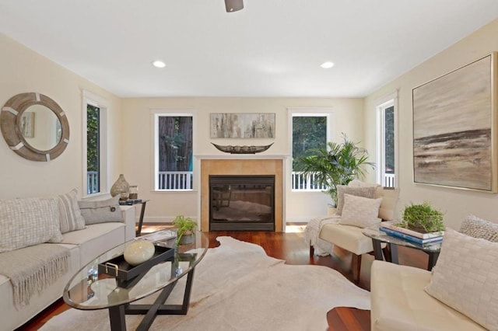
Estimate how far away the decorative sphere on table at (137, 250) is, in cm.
165.1
